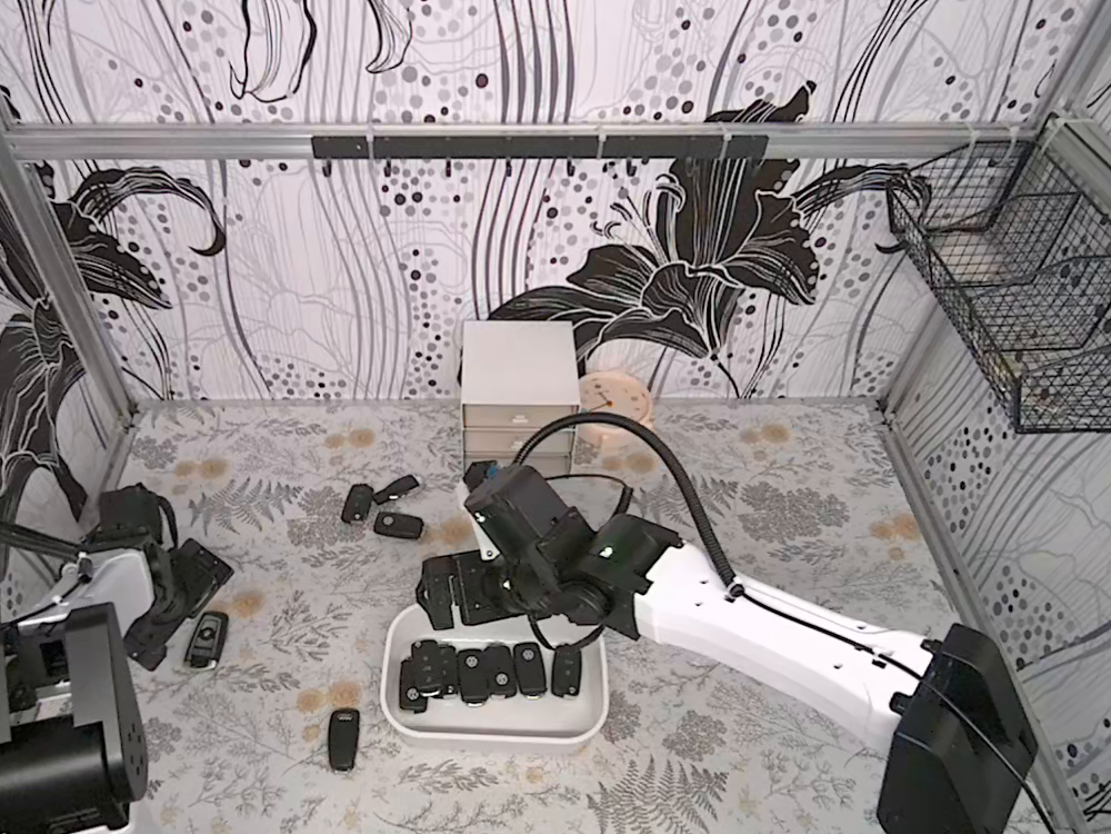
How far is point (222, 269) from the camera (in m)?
1.094
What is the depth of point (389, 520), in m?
1.080
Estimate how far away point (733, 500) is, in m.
1.115
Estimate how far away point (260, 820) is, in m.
0.855
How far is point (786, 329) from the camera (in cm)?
118.2
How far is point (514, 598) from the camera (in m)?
0.698
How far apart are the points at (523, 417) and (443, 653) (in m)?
0.317
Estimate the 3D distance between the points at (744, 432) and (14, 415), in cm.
98.8
